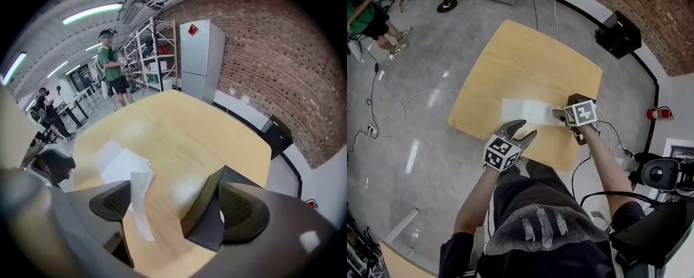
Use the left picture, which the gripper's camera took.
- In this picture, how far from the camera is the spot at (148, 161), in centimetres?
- Approximately 20.0 centimetres.
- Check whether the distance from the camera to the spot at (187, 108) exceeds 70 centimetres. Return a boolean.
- False
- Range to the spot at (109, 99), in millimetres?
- Approximately 2506 millimetres.
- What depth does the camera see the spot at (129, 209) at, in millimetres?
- Approximately 135 millimetres.
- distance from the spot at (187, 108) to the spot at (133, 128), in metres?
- Approximately 0.230 metres.
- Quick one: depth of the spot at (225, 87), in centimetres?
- Approximately 128.9 centimetres.
